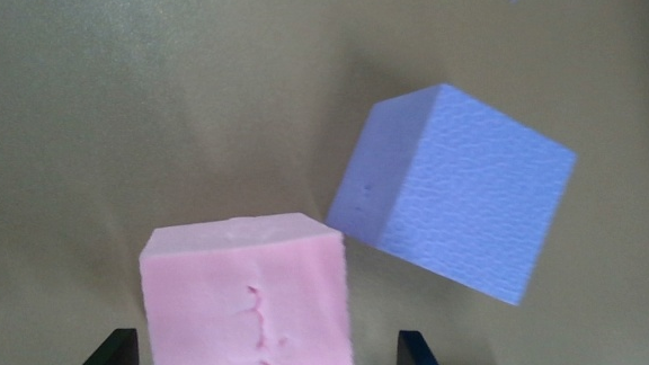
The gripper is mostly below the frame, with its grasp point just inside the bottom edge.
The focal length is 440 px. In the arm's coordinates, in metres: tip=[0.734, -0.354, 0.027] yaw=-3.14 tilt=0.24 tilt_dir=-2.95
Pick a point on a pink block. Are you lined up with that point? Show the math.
Pink block: pixel (245, 294)
Spot straight below the gripper: (267, 354)
Offset right in the image ≈ -0.011 m
Offset up in the image ≈ 0.031 m
Image right, in the arm's axes = (cos(yaw), sin(yaw)) = (cos(-3.14), sin(-3.14)) = (-1.000, -0.002)
Image up, in the arm's axes = (-sin(yaw), cos(yaw)) = (0.002, -1.000)
Move = offset right · image right + offset up · image up = -0.011 · (-1.000, -0.002) + 0.031 · (0.002, -1.000) = (0.011, -0.031) m
Target = tip + move = (0.734, -0.354) + (0.011, -0.031) = (0.745, -0.385) m
Length of the move = √(0.011² + (-0.031)²) = 0.033 m
Lined up (within 0.02 m)? 0.033 ≥ 0.02, so no
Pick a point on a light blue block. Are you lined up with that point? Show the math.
Light blue block: pixel (453, 187)
Spot straight below the gripper: (267, 354)
Offset right in the image ≈ 0.060 m
Offset up in the image ≈ 0.062 m
Image right, in the arm's axes = (cos(yaw), sin(yaw)) = (cos(-3.14), sin(-3.14)) = (-1.000, -0.002)
Image up, in the arm's axes = (-sin(yaw), cos(yaw)) = (0.002, -1.000)
Move = offset right · image right + offset up · image up = 0.060 · (-1.000, -0.002) + 0.062 · (0.002, -1.000) = (-0.060, -0.062) m
Target = tip + move = (0.734, -0.354) + (-0.060, -0.062) = (0.674, -0.416) m
Length of the move = √((-0.060)² + (-0.062)²) = 0.086 m
Lined up (within 0.02 m)? 0.086 ≥ 0.02, so no
